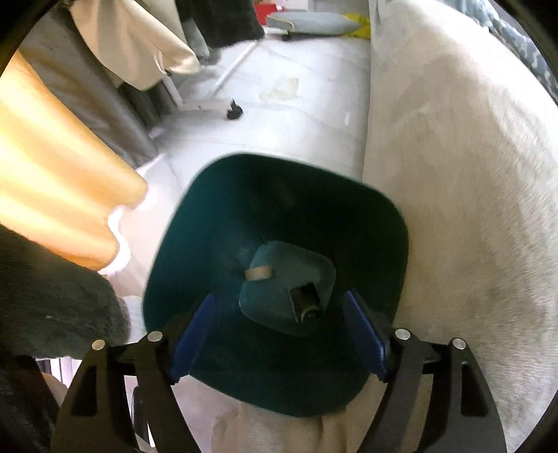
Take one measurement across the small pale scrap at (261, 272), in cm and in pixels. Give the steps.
Actual size: about 5.8 cm
Opposite edges: (244, 275), (272, 271)
Size in the image = sqrt((272 - 244)^2 + (275 - 271)^2) = 28 px
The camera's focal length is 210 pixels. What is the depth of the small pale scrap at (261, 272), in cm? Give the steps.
Distance from the camera = focal length * actual size / size in the image = 210 * 5.8 / 28 = 43.5 cm
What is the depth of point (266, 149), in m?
0.538
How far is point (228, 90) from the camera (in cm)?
62.9
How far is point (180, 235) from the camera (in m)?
0.213
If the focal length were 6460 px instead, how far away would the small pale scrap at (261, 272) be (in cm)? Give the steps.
Distance from the camera = focal length * actual size / size in the image = 6460 * 5.8 / 28 = 1338.1 cm
